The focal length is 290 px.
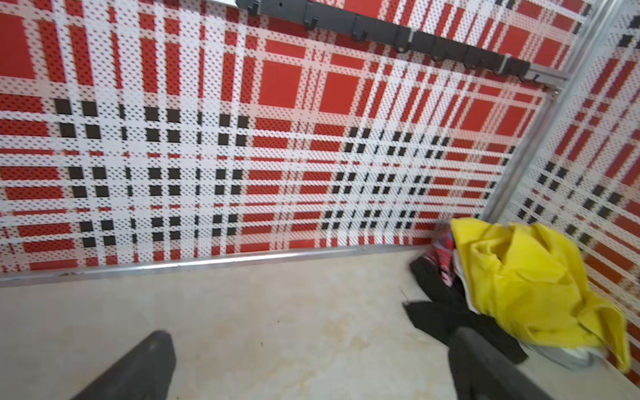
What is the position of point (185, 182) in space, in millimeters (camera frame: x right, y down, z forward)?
(-248, -31, 521)

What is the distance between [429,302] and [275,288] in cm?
30.9

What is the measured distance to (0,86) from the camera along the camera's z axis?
35.1 centimetres

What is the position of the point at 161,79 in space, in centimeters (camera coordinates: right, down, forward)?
(-23.9, -17.0, 41.6)

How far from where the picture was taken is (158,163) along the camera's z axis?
1.583ft

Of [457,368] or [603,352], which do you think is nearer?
[457,368]

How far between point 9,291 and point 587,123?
45.64 inches

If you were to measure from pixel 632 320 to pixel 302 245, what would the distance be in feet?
2.299

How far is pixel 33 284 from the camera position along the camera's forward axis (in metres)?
0.458

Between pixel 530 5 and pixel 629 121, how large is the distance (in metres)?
0.308

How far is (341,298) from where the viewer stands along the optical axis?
1.918ft

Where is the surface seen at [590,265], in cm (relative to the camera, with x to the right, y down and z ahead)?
(61.0, 13.6, 67.6)

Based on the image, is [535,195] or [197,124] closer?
[197,124]

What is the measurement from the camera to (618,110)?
0.619 m

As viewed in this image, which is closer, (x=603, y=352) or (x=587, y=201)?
(x=603, y=352)

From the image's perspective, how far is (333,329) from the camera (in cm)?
52.3

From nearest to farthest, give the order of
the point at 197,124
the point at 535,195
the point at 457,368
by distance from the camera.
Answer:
the point at 457,368
the point at 197,124
the point at 535,195

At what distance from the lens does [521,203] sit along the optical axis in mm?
810

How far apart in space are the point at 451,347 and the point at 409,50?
1.607 feet

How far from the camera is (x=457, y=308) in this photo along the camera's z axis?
0.596 meters

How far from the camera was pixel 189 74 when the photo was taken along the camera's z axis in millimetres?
425

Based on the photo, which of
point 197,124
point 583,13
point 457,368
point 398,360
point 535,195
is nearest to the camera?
point 457,368

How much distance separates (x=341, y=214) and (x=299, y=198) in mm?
128
